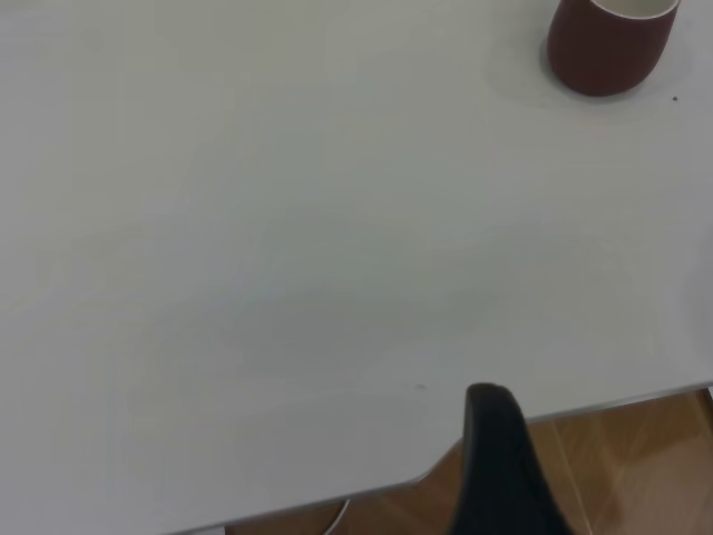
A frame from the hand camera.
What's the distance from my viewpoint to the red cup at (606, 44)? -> From where the picture was taken, the red cup at (606, 44) is about 54.2 cm away.
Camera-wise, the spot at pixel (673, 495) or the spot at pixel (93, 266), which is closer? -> Comparing the spot at pixel (673, 495) with the spot at pixel (93, 266), the nearer to the camera is the spot at pixel (93, 266).
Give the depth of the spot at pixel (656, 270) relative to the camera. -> In camera coordinates, the spot at pixel (656, 270) has a depth of 52.7 cm.
